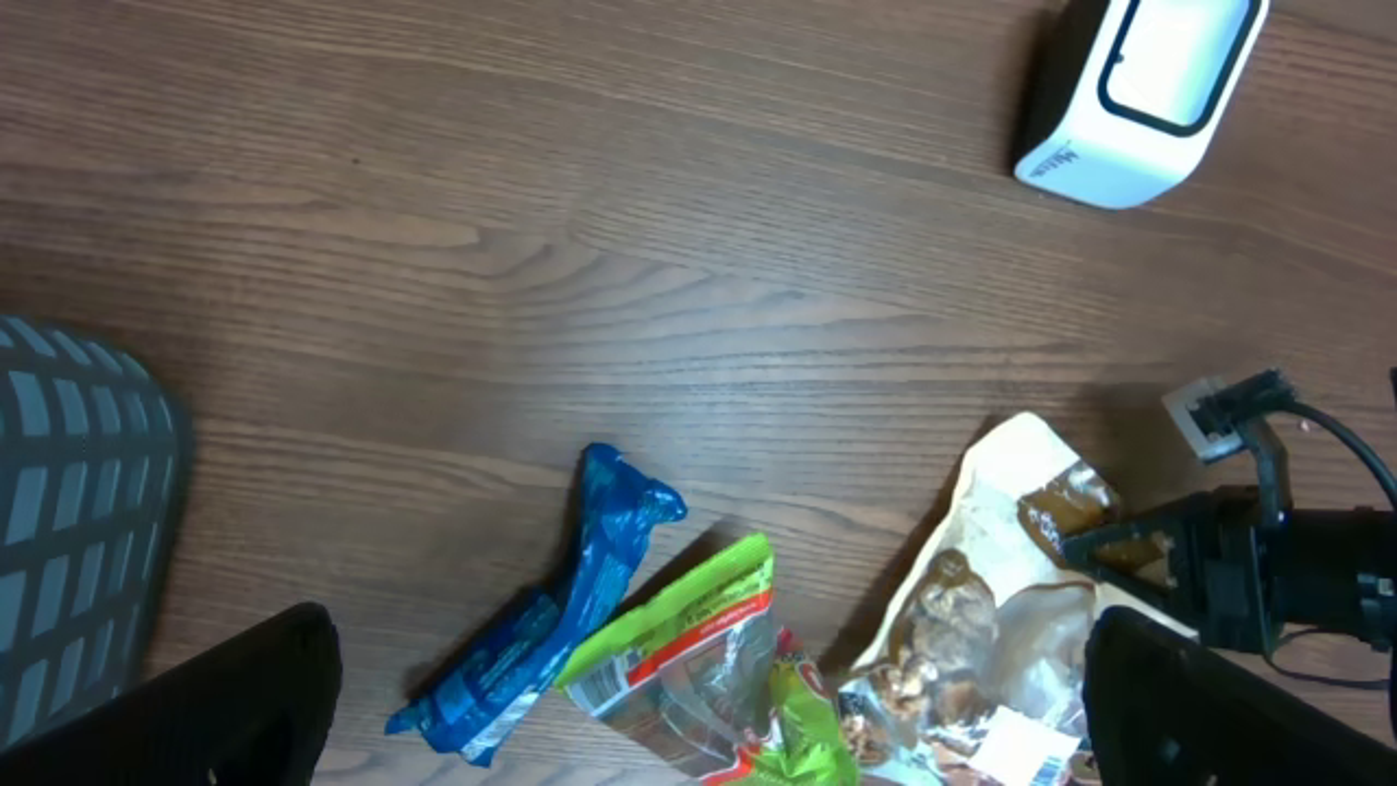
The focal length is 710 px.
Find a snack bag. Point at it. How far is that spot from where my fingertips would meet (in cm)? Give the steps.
Where the fingertips would meet: at (697, 646), depth ≈ 9.5 cm
Snack bag: at (690, 675), depth ≈ 34.5 cm
Forward = object depth - fingertip depth = 34.5 - 9.5 = 25.0 cm
Right of the fingertips ≈ -0.6 cm
Down from the fingertips ≈ 10.3 cm
Distance = √(forward² + right² + down²) = √(25.0² + (-0.6)² + 10.3²) = 27.0 cm
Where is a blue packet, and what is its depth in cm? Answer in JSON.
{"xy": [468, 710], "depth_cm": 34.1}
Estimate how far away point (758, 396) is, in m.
0.411
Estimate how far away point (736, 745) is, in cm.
34.9
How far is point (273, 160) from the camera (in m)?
0.368
